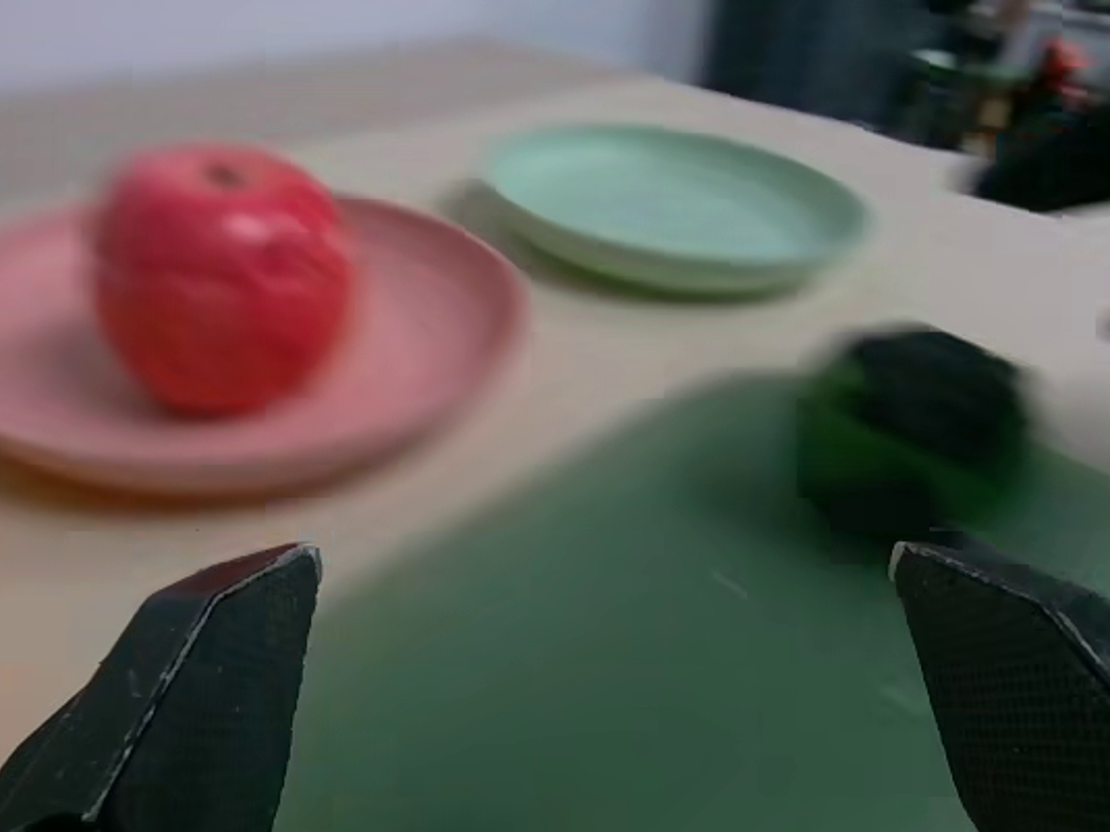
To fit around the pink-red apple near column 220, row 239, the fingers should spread 2.8 inches.
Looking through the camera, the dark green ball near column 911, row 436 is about 7.8 inches away.
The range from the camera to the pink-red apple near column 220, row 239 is 8.4 inches.
